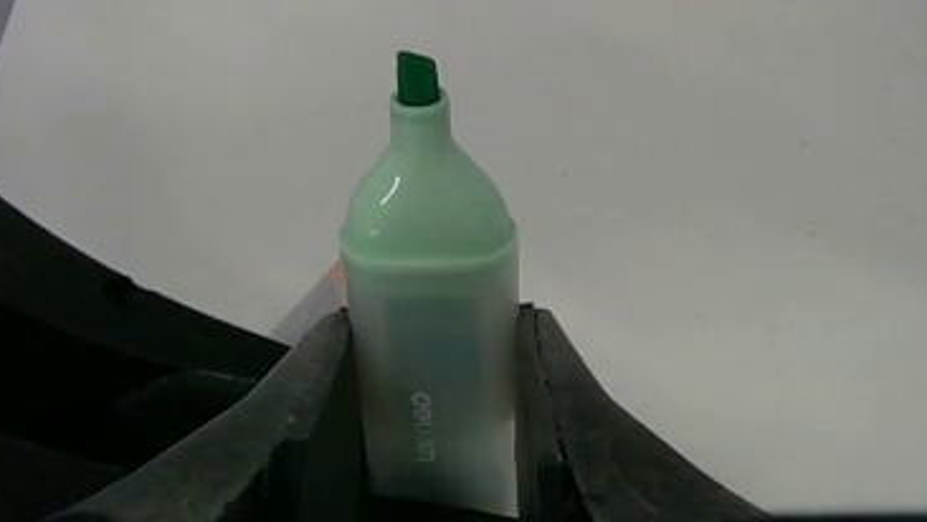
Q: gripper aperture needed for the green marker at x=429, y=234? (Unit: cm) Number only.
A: 2
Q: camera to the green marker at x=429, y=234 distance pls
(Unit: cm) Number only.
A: 13
